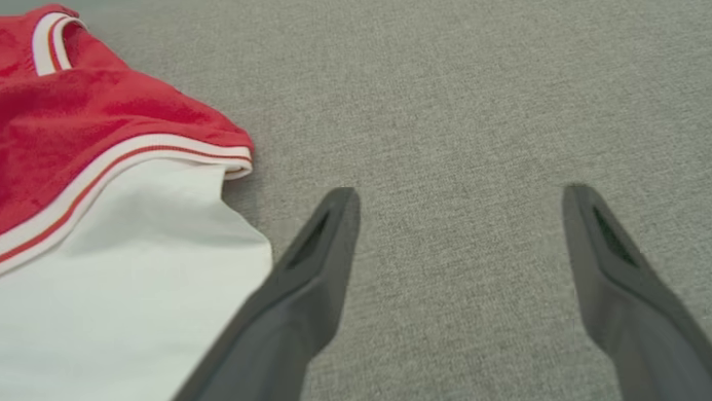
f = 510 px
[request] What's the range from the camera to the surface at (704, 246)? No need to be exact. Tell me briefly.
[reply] Maybe 16 centimetres.
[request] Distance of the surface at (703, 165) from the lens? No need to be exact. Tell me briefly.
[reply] Roughly 18 centimetres.
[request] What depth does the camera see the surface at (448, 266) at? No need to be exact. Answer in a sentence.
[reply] I'd estimate 18 centimetres.
